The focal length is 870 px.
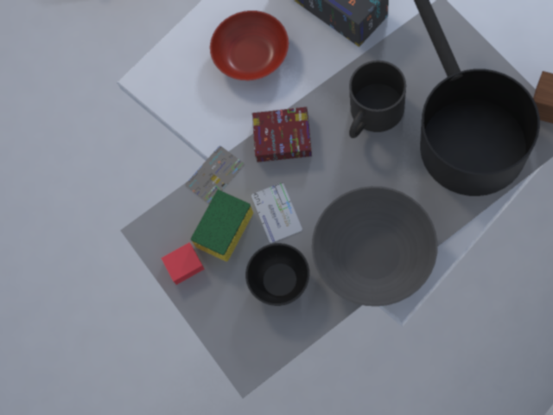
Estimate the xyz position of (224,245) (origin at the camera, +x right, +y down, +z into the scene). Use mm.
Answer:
(-78, 56, 1288)

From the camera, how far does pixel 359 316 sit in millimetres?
2214

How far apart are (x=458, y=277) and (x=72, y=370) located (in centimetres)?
102.5

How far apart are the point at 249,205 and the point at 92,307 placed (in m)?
1.121

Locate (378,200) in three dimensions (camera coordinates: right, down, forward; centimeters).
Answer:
(15.2, -1.1, 129.4)

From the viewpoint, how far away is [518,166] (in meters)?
1.242

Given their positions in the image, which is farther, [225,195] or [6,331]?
[6,331]

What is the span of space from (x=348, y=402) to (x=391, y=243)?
94.9 centimetres

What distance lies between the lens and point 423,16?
51.28 inches

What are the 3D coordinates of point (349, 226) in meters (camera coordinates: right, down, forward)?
(0.111, 0.029, 1.308)

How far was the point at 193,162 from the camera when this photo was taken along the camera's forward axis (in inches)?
94.72

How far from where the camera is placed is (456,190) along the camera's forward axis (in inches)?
51.50

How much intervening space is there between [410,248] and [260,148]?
27.9cm

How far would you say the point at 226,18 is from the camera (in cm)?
143.0

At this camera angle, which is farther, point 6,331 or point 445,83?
point 6,331

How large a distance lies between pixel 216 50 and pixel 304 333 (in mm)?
489

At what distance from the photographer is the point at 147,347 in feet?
7.366

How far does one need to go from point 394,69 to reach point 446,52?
0.084 m

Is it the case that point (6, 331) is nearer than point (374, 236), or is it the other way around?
point (374, 236)

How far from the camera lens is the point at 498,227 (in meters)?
2.253

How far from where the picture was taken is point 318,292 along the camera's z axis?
1.290 meters
